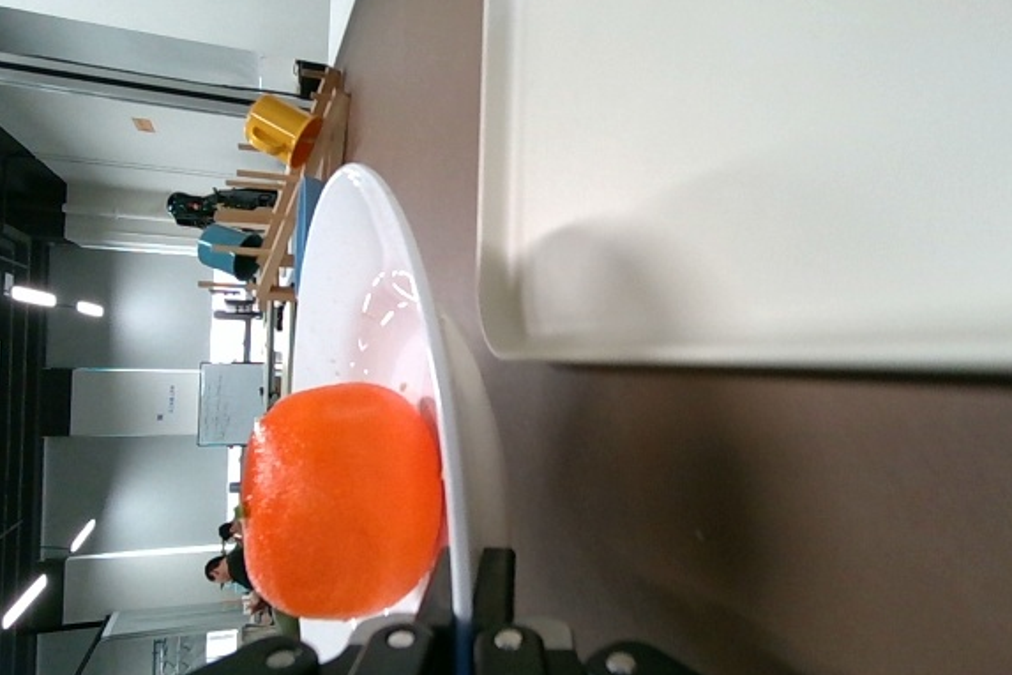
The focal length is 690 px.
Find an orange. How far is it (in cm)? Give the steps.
Pixel: (339, 488)
Edges: (342, 384), (342, 617)
Apparent size = 617 − 384 = 233 px
Real size ≈ 6.1 cm
Distance = focal length × real size ÷ apparent size = 690 × 6.1 ÷ 233 = 18.1 cm
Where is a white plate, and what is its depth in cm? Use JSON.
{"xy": [779, 140], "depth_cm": 14.0}
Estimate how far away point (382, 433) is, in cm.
18.3
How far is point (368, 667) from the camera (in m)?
0.110
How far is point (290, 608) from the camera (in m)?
0.172
